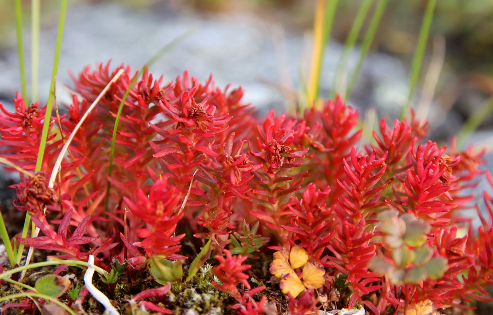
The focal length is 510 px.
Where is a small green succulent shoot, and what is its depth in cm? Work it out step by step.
Location: (406, 250)
Endpoints: (385, 211), (422, 280)
Size in the image = sqrt((422 - 385)^2 + (280 - 211)^2) = 78 px
Actual size: about 2.3 cm
Depth = focal length * actual size / size in the image = 510 * 2.3 / 78 = 15.0 cm
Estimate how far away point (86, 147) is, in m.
0.192
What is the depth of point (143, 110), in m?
0.182
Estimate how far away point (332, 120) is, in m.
0.210
